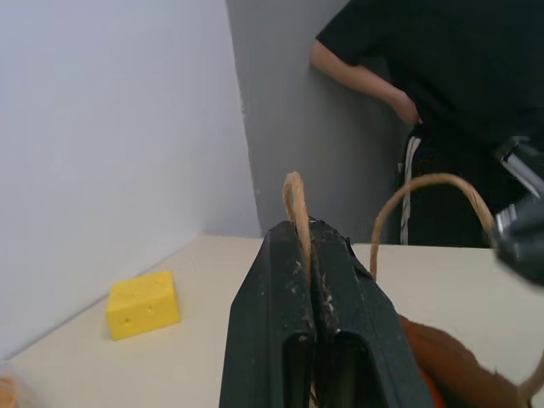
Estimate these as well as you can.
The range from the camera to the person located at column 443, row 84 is 83.6 centimetres.
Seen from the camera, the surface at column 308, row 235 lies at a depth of 7.7 centimetres.
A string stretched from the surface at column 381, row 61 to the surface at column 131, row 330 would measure 87.0 centimetres.
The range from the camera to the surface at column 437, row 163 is 87.7 centimetres.
